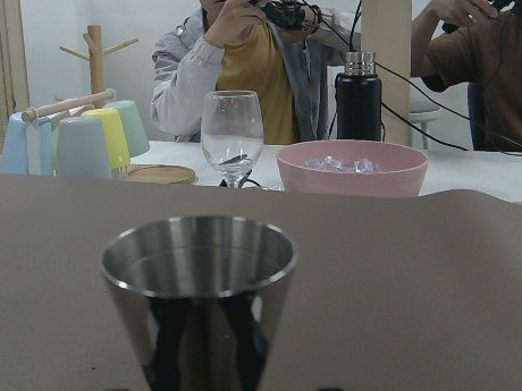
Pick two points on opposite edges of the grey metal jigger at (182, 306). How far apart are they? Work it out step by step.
Physical size ≈ 3.6 cm
Endpoints: (117, 306), (281, 306)
Size in the image = 281 - 117 = 164 px
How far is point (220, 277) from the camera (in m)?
0.146
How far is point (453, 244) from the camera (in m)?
0.401
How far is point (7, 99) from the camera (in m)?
1.932
